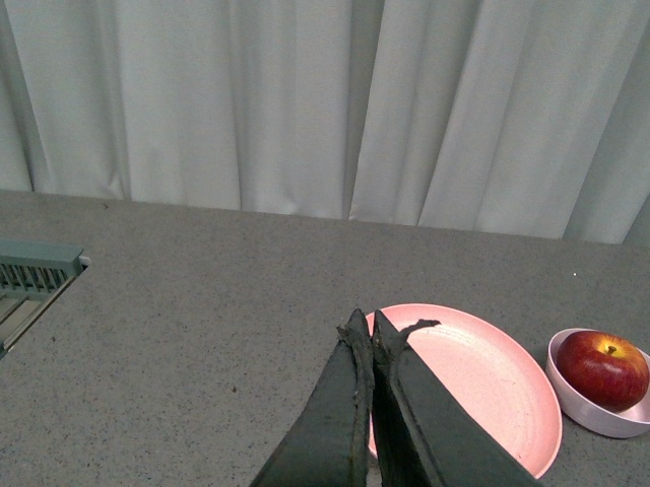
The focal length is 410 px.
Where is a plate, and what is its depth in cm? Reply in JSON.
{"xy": [489, 381], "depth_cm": 44.0}
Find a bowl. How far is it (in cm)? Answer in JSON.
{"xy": [588, 411], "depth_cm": 39.0}
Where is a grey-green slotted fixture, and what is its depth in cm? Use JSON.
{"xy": [36, 273], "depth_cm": 59.0}
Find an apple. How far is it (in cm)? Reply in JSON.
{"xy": [602, 369], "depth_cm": 39.0}
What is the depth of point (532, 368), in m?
0.433
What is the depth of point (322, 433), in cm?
6.2
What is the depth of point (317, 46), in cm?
58.2
